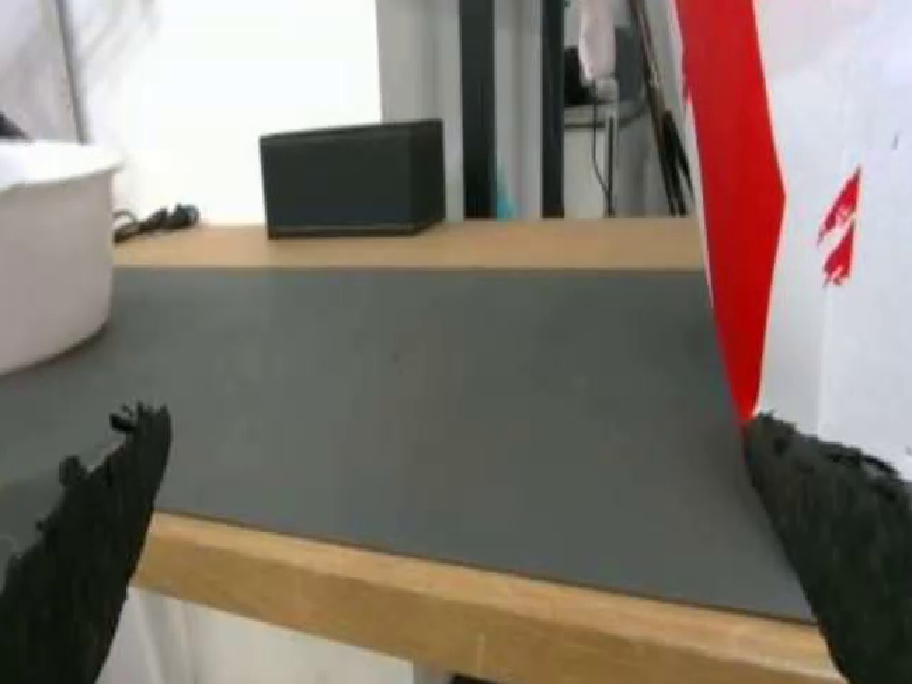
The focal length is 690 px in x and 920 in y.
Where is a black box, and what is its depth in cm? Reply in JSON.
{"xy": [355, 180], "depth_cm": 81.5}
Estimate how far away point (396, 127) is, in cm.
79.0
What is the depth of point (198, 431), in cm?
37.7
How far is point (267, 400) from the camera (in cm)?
40.7
